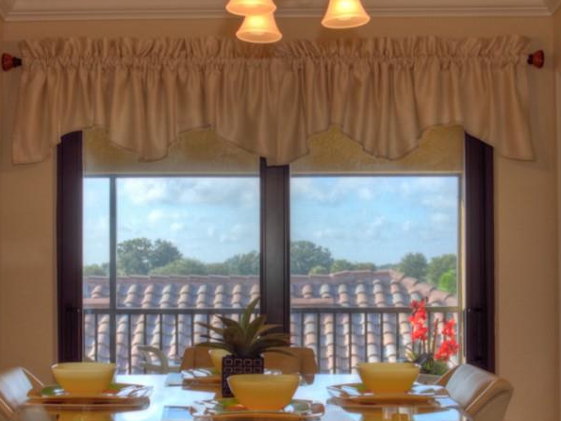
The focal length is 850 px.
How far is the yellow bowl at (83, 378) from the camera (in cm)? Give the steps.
Opposite edges: (52, 374), (115, 374)
Actual span ~ 17.8 cm
Apparent span = 115 - 52 = 63 px
Distance from the camera = focal length * actual span / apparent span = 850 * 17.8 / 63 = 240.2 cm
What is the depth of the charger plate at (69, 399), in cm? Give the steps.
Opposite edges: (28, 397), (150, 393)
Actual span ~ 33.6 cm
Apparent span = sqrt((150 - 28)**2 + (397 - 393)**2) = 122 px
Distance from the camera = focal length * actual span / apparent span = 850 * 33.6 / 122 = 234.1 cm
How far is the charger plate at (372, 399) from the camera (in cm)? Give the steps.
Opposite edges: (329, 391), (446, 397)
Actual span ~ 32.5 cm
Apparent span = sqrt((446 - 329)**2 + (397 - 391)**2) = 117 px
Distance from the camera = focal length * actual span / apparent span = 850 * 32.5 / 117 = 236.1 cm
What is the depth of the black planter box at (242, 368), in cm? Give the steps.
Opposite edges: (221, 372), (264, 372)
Actual span ~ 12.7 cm
Apparent span = 264 - 221 = 43 px
Distance from the camera = focal length * actual span / apparent span = 850 * 12.7 / 43 = 251.0 cm
